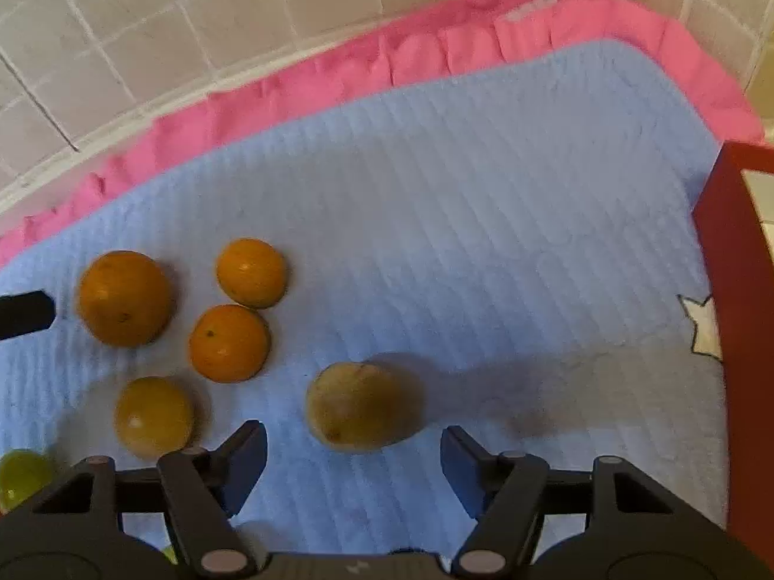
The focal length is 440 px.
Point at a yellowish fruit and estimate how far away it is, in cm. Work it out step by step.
Pixel: (356, 405)
Opposite edges: (364, 361), (364, 451)
Apparent span = 451 − 361 = 90 px
Actual span ≈ 4.1 cm
Distance = focal length × actual span ÷ apparent span = 440 × 4.1 ÷ 90 = 20.0 cm
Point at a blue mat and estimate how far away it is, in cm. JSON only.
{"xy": [472, 191], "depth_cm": 25.8}
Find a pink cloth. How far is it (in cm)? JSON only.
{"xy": [294, 85], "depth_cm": 32.0}
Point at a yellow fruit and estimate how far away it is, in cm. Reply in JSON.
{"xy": [154, 416], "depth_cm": 20.4}
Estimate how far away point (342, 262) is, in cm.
25.3
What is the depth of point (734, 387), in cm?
16.8
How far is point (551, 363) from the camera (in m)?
0.209
